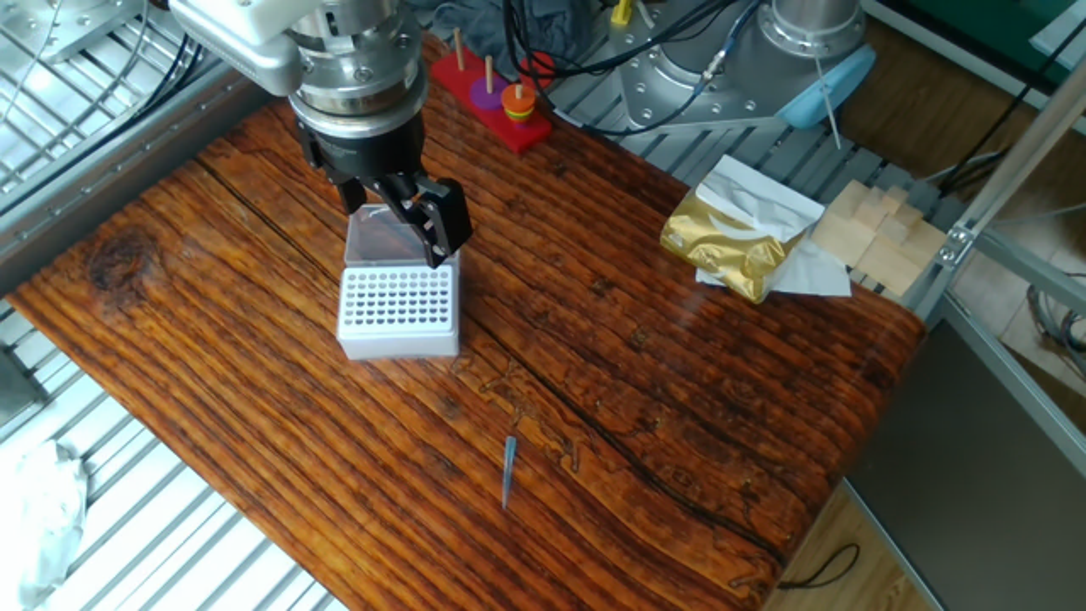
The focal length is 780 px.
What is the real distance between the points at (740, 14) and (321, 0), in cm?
61.5
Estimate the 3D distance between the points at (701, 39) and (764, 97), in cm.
10.5
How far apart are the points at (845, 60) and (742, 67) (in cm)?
11.6
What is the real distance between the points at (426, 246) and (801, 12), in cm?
47.2
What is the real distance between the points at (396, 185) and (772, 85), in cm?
51.5
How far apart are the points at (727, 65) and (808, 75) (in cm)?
10.9
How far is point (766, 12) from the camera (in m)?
0.848
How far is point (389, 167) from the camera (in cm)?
52.8
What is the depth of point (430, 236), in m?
0.585
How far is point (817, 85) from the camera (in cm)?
85.0
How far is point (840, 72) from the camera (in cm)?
83.9
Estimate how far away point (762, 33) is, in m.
0.851
